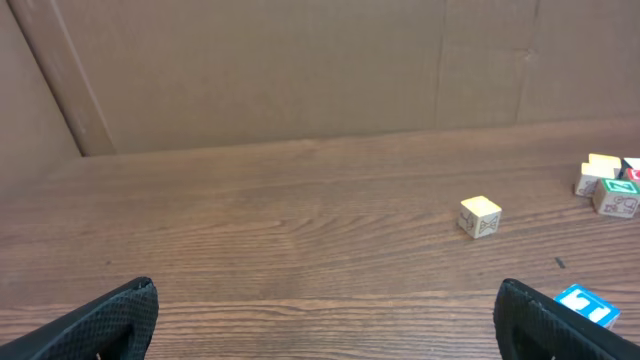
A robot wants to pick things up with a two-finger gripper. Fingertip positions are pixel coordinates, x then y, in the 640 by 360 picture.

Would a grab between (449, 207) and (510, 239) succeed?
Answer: Yes

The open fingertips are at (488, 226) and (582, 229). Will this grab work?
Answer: No

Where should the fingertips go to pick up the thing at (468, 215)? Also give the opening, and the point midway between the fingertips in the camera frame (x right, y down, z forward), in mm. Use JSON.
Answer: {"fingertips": [[436, 220], [522, 225]], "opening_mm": 86, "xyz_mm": [168, 45, 348]}

